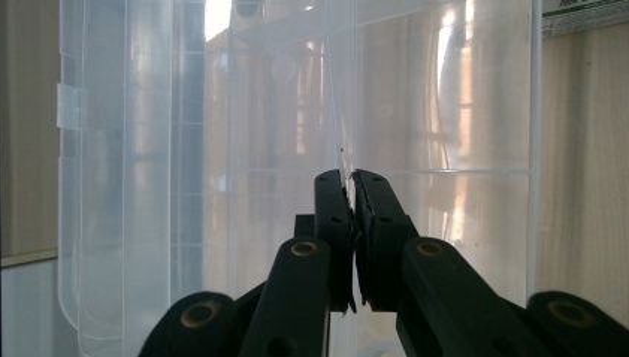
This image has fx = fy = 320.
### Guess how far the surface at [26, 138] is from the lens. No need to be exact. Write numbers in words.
Forty inches.

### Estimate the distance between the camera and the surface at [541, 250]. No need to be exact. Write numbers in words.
Nine inches.

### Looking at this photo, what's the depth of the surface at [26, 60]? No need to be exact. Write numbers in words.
Forty inches.

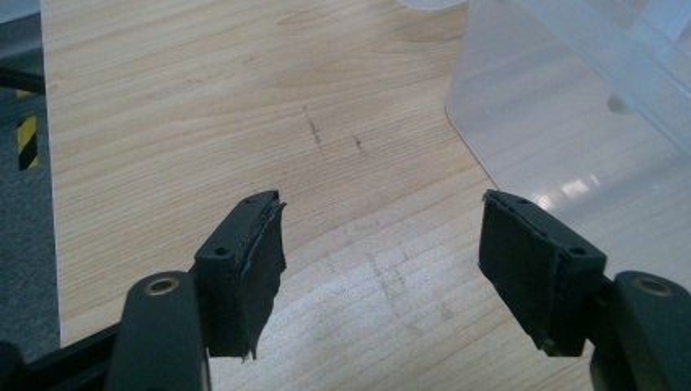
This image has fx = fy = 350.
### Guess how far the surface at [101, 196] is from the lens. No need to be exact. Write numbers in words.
Eight inches.

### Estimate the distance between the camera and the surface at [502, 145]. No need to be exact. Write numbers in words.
Seven inches.

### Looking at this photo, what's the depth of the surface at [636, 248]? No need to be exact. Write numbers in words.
Five inches.

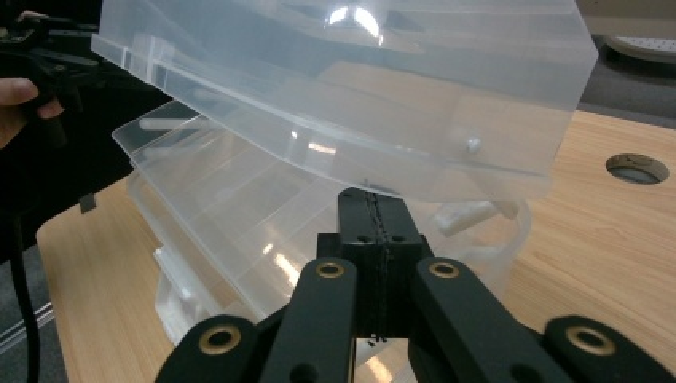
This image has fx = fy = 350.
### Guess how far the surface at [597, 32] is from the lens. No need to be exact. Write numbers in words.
Forty-five inches.

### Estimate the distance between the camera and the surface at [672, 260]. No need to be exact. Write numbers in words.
Eleven inches.

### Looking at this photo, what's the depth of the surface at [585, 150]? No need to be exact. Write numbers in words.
Fifteen inches.

